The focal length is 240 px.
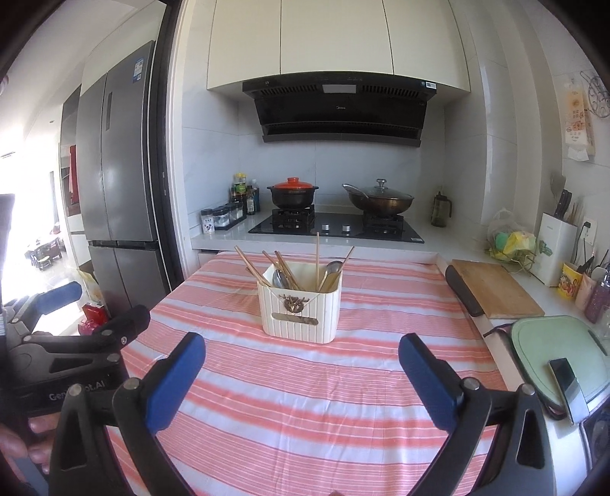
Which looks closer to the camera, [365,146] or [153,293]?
[153,293]

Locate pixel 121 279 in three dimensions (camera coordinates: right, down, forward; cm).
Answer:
(-112.2, 10.0, 114.7)

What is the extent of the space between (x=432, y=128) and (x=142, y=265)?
1806mm

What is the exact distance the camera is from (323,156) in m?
1.27

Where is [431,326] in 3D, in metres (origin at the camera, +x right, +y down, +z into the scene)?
(0.316, 0.153, 0.494)

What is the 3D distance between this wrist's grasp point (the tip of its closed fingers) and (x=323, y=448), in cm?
26.7

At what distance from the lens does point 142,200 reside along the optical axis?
0.88 meters

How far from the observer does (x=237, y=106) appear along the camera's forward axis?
47.11 inches

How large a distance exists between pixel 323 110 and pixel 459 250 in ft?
3.06

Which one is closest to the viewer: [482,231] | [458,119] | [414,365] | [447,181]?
[414,365]

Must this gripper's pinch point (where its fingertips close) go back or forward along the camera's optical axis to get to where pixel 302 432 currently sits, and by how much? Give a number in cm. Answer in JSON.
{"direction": "forward", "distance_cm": 15.8}

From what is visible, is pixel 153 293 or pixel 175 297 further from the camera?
pixel 153 293

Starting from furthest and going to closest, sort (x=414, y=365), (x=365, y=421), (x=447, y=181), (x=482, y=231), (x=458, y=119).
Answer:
(x=447, y=181)
(x=458, y=119)
(x=482, y=231)
(x=365, y=421)
(x=414, y=365)

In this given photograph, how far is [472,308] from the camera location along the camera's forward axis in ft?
1.57

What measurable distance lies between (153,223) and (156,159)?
29.7cm

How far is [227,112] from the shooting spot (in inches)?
43.63

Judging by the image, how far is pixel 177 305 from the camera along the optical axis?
1.942ft

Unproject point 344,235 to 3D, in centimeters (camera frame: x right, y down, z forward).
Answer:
(17.6, -11.4, 94.6)

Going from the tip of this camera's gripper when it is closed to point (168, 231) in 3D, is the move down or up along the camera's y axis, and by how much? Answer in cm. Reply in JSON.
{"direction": "up", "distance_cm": 18.0}

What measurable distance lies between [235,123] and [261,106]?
27.9 cm

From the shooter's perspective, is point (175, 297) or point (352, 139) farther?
point (352, 139)

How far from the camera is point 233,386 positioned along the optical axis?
0.37 metres

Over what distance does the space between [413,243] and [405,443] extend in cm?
78.5

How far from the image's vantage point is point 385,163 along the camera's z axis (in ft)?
3.99

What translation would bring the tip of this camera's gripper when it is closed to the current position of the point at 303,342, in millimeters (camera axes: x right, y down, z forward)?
(4, 130, 351)

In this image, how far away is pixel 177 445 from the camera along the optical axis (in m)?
0.24

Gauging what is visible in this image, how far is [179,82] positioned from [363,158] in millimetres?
1055
